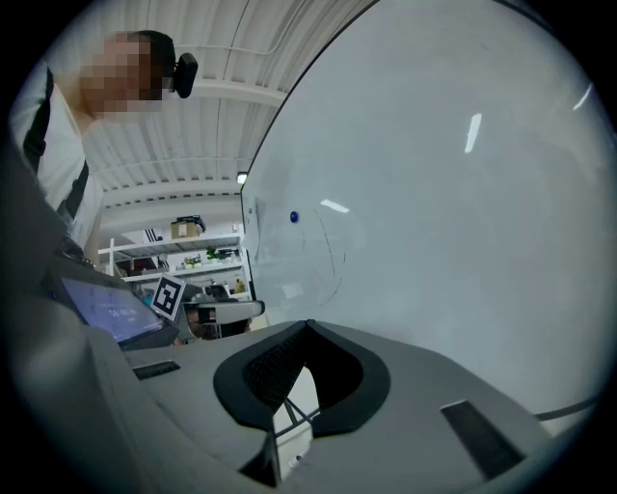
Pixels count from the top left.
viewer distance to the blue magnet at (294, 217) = 15.0 in
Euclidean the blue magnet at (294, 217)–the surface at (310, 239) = 3.3 in
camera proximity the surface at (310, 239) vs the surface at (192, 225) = the surface at (310, 239)
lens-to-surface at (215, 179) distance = 87.4 in
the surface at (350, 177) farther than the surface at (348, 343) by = 6.6 in
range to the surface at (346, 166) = 9.6 in
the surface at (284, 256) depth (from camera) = 17.6 in
